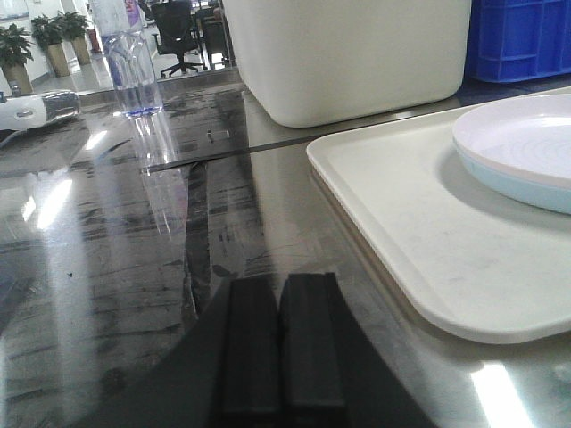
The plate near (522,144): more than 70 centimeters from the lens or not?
Nope
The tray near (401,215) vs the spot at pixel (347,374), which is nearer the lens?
The spot at pixel (347,374)
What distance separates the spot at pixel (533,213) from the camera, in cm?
26.6 centimeters
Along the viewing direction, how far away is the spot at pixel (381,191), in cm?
31.9 centimeters
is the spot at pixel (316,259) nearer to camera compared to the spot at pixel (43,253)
Yep
